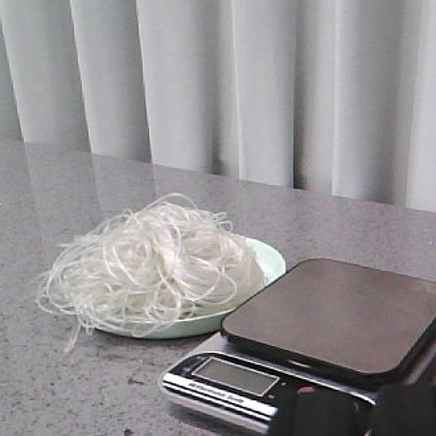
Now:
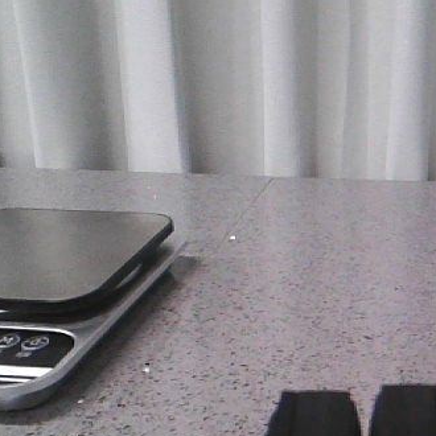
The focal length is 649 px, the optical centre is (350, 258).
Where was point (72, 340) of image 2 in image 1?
[372, 408]
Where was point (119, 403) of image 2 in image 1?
out of view
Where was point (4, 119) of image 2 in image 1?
[312, 149]
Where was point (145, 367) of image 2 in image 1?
out of view
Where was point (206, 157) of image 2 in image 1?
out of view
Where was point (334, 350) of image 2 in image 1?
out of view
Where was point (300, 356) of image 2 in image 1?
out of view
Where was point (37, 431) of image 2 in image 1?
out of view
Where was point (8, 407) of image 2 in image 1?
out of view
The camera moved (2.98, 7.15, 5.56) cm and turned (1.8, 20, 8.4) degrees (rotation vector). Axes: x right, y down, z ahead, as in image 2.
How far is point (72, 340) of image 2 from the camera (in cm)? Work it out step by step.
In image 1: (372, 408)
Lens distortion: small
Without the rotation = (372, 408) rotated by (-1.8, -20, -8.4) degrees = (164, 449)
Disparity in y = 449 - 340 = 109 px
Pixels from centre = 449 - 258 = 191 px
Depth = (focal length * move down - pixels from centre * move ahead) / disparity = (649 * 7.15 - 191 * 5.56) / 109 = (4640.35 - 1061.96) / 109 = 3578.39 / 109 = 32.8 cm
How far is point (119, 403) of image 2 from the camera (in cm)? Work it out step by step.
In image 1: out of view, so can't triangulate
Depth by eye: about 30.5 cm
